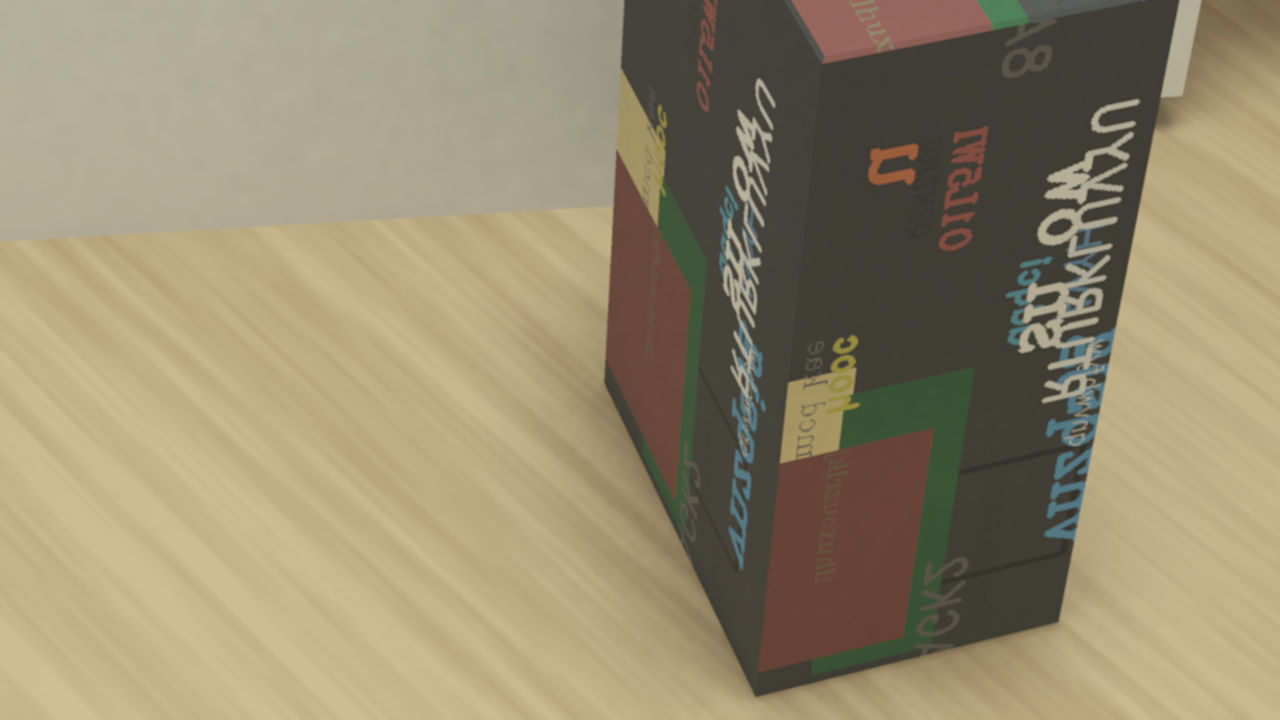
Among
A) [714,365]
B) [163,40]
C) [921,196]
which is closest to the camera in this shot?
[921,196]

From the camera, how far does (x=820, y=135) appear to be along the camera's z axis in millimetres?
592

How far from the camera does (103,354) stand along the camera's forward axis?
29.75 inches

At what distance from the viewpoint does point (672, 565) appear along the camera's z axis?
0.72 metres

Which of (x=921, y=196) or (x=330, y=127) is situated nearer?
(x=921, y=196)

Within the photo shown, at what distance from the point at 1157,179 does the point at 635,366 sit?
15.2 cm

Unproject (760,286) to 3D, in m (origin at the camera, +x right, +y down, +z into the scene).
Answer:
(0.022, -0.013, 0.637)

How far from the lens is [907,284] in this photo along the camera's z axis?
62.6cm

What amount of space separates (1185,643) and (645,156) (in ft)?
0.48

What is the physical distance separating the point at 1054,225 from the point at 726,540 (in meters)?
0.10

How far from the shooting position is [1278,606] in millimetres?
719

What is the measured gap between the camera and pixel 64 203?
2.538 feet

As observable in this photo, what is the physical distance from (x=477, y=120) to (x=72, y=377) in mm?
104

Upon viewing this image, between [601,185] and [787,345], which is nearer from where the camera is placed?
[787,345]

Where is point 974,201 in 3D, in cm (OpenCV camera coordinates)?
(5.8, -2.8, 61.7)

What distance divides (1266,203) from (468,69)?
0.616 ft

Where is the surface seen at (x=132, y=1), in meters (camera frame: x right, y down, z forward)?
(-0.106, -0.075, 0.737)

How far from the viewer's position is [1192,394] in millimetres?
762

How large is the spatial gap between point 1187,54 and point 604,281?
0.15 metres

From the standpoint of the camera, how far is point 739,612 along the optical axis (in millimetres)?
693

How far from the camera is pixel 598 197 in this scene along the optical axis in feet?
2.60

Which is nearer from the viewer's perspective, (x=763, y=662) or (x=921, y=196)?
(x=921, y=196)

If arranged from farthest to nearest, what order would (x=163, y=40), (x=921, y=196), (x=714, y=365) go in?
(x=163, y=40) → (x=714, y=365) → (x=921, y=196)
